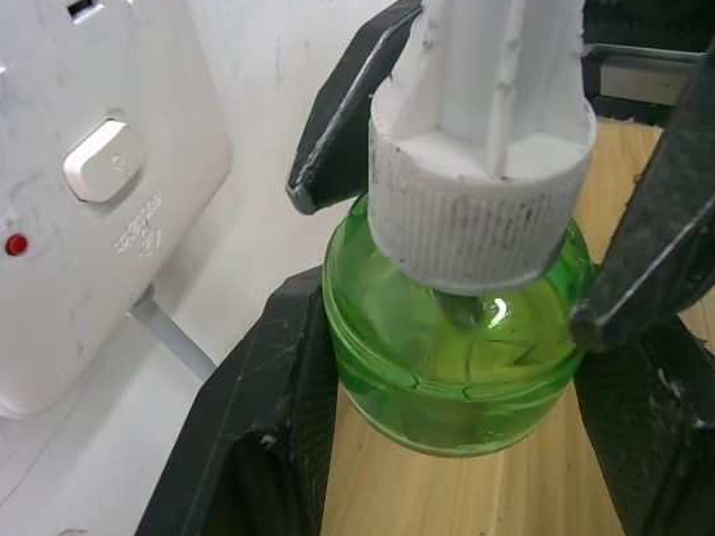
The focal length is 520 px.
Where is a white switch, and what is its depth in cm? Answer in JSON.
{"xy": [105, 161], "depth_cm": 10.6}
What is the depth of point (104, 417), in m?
0.159
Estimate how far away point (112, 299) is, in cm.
11.8
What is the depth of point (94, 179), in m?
0.104
